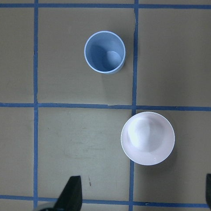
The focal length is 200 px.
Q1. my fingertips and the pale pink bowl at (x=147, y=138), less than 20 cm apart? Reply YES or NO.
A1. NO

